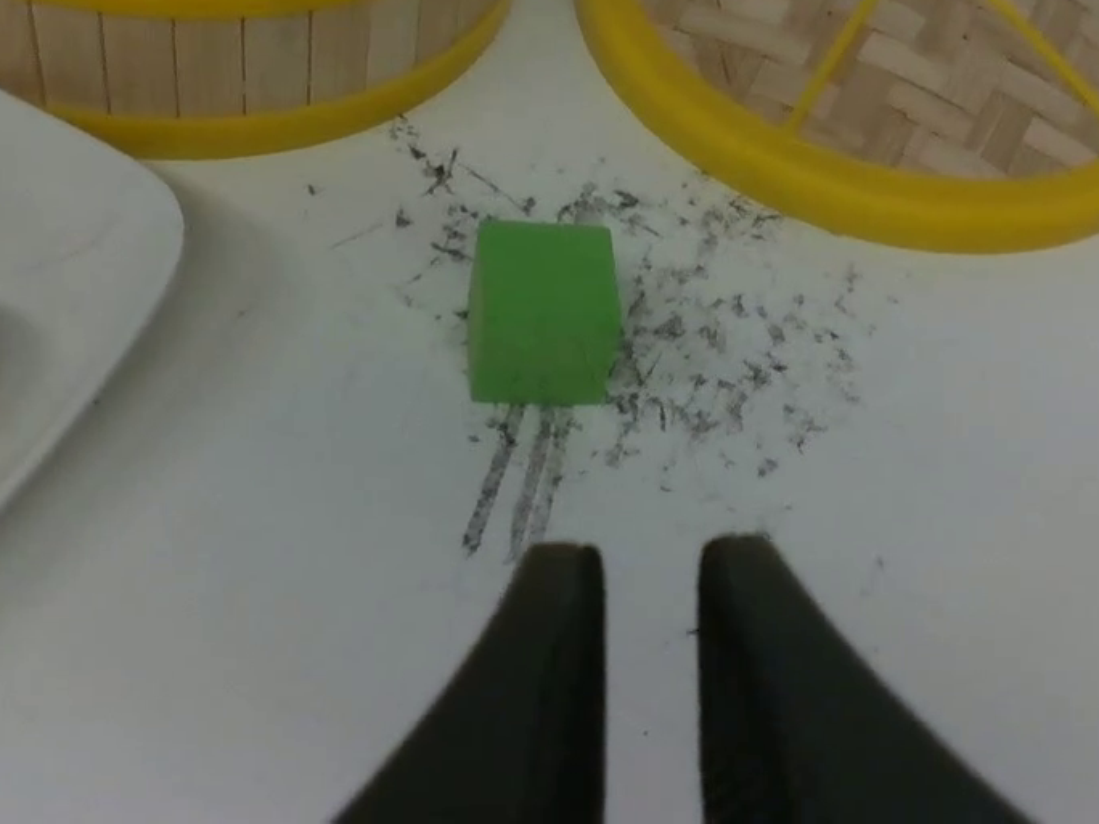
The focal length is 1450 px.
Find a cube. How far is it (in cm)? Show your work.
Position in the image: (547, 299)
Endpoints: (544, 224), (544, 403)
Size in the image = 403 - 224 = 179 px
Physical size: about 4.7 cm
Distance = focal length * physical size / size in the image = 1450 * 4.7 / 179 = 38.1 cm
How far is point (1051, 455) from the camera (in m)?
0.40
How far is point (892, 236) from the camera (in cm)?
43.8
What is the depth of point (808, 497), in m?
0.37
